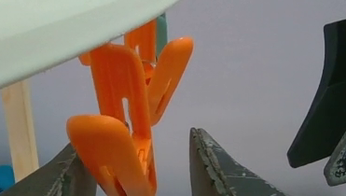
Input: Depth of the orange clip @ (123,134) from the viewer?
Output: About 99 mm
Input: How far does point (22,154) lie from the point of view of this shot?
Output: About 399 mm
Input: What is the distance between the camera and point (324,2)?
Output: About 625 mm
